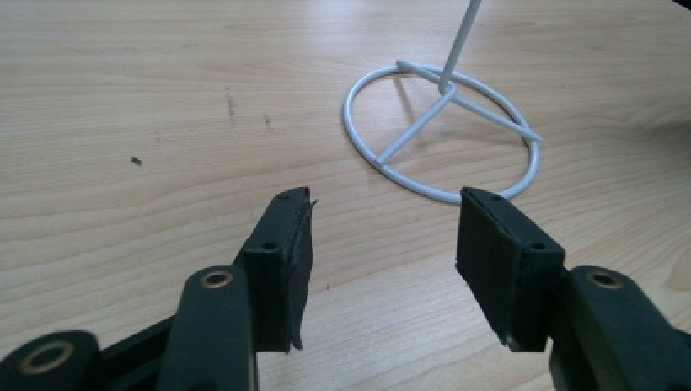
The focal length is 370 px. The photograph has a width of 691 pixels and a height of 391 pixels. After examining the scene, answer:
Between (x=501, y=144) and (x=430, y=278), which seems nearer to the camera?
(x=430, y=278)

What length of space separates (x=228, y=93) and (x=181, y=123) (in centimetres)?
4.0

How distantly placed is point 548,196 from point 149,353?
0.760 ft

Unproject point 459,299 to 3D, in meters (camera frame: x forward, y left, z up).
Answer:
(0.174, -0.054, -0.050)

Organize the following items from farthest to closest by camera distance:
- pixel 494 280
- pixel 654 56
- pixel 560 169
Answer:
1. pixel 654 56
2. pixel 560 169
3. pixel 494 280

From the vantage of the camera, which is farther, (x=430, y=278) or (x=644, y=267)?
(x=644, y=267)

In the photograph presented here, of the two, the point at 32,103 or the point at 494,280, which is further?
the point at 32,103

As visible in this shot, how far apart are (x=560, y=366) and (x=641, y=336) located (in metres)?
0.019

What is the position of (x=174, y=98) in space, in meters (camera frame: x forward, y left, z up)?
(0.230, 0.108, 0.061)

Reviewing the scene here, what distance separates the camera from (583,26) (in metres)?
0.414

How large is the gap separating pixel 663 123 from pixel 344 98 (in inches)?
10.80

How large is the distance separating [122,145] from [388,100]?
0.171 m

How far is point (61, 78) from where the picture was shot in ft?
0.738

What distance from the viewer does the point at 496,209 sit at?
87 mm

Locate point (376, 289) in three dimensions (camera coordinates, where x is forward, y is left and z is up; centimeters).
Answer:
(17.1, -1.5, -4.4)

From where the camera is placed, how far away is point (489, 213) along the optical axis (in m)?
0.086

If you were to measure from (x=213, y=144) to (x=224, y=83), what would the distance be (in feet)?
0.190

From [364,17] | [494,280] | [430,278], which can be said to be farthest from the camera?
[364,17]

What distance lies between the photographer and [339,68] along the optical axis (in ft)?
0.916

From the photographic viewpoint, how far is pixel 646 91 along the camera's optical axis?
1.104ft

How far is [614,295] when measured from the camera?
6.1 cm

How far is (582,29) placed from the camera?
405mm

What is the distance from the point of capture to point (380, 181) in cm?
21.3
